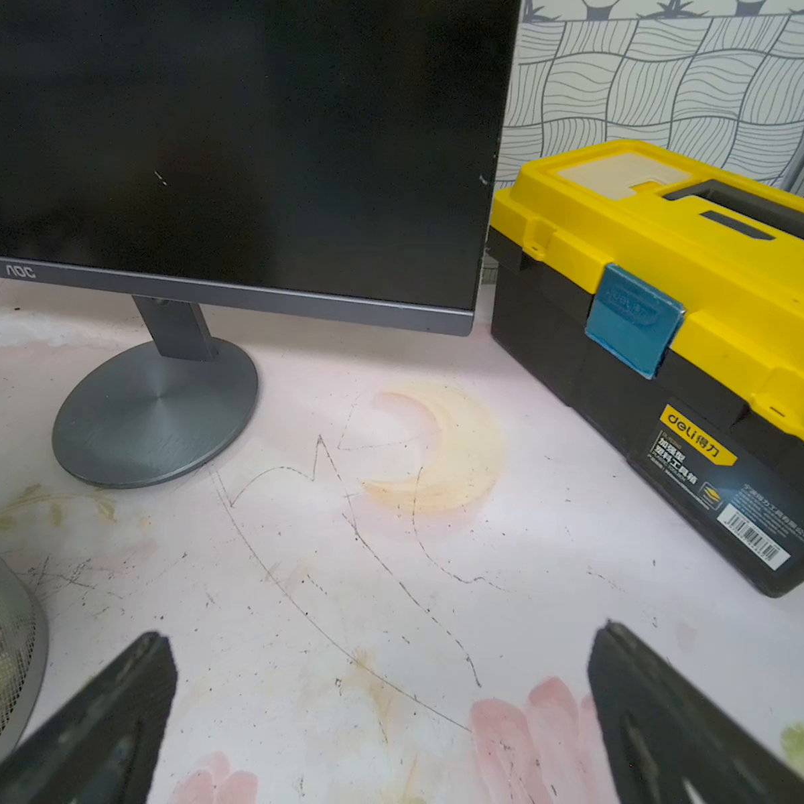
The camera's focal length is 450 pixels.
Compared with the fingertips, the toolbox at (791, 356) sits off to the side by 22.9 cm to the right.
Compared with the fingertips, the black monitor sits off to the side by 10.0 cm to the left.
Projected onto the approach axis, the distance from the fingertips to the black monitor comes to 19.8 cm.
Only counting the approach direction, the toolbox is forward of the fingertip plane by 17.1 cm.
